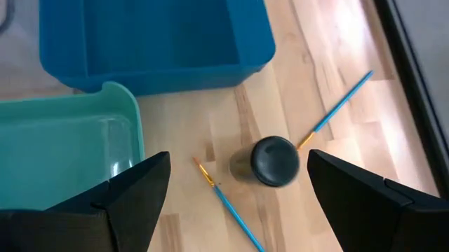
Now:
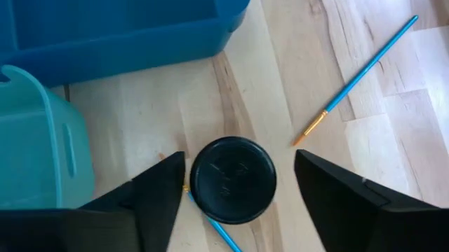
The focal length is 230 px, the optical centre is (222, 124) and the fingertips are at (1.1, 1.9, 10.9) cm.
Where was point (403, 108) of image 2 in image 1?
[365, 134]
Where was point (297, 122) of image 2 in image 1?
[293, 139]
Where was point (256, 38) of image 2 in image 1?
[265, 76]
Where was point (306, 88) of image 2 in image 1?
[300, 114]
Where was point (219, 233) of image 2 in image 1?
[234, 217]
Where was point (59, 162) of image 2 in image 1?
[142, 151]
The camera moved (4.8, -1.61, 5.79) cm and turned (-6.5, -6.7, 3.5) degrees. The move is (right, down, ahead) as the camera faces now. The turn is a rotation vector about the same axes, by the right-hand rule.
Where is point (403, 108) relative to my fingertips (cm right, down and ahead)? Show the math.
Match in image 1: (365, 134)
Lens distortion: small
With the camera's turn undone = (365, 134) rotated by (6.5, 6.7, -3.5) degrees = (406, 97)
Disparity in y = 97 - 108 = -11 px
Pixels from centre = 97 - 124 = -27 px
Depth = (focal length * move down - pixels from centre * move ahead) / disparity = (230 * (-1.61) - (-27) * 5.79) / (-11) = (-370.3 - (-156.33)) / (-11) = -213.97 / (-11) = 19.5 cm
Right of the camera: about 15.6 cm
Down from the camera: about -1.3 cm
From the fingertips = (right, down, depth) - fingertips = (15.6, -1.3, 19.5) - (1.1, 1.9, 10.9) = (14.5, -3.2, 8.6) cm
Between the fingers? no
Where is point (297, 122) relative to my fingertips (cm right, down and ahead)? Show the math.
Match in image 1: (293, 139)
Lens distortion: small
With the camera's turn undone = (293, 139) rotated by (6.5, 6.7, -3.5) degrees = (324, 108)
Disparity in x = 324 - 297 = 27 px
Pixels from centre = 324 - 222 = 102 px
Depth = (focal length * move right - pixels from centre * move ahead) / disparity = (230 * 4.8 - 102 * 5.79) / 27 = (1104 - 590.58) / 27 = 513.42 / 27 = 19.0 cm
Right of the camera = (x - centre x) * depth / focal length = (297 - 222) * 19.0 / 230 = 6.2 cm
Down from the camera = (y - centre y) * depth / focal length = (122 - 124) * 19.0 / 230 = -0.2 cm
From the fingertips = (right, down, depth) - fingertips = (6.2, -0.2, 19.0) - (1.1, 1.9, 10.9) = (5.1, -2.1, 8.1) cm
Between the fingers? no
